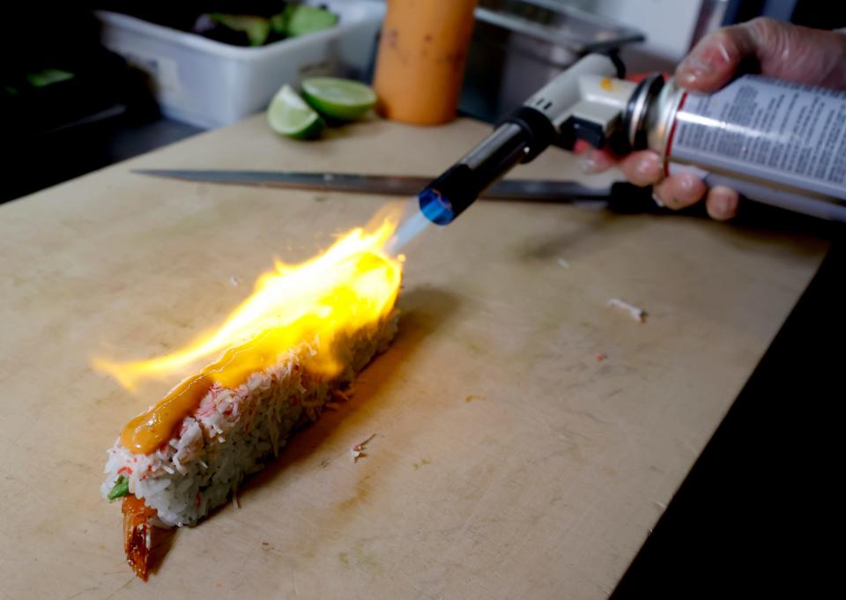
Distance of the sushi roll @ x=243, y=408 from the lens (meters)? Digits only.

0.479

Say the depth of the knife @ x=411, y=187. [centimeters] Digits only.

72.8

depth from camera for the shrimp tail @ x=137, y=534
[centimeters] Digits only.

45.8

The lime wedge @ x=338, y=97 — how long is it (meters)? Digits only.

0.050

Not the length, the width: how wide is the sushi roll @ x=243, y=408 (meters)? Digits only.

0.045

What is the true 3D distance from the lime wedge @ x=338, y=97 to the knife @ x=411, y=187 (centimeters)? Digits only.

11.2

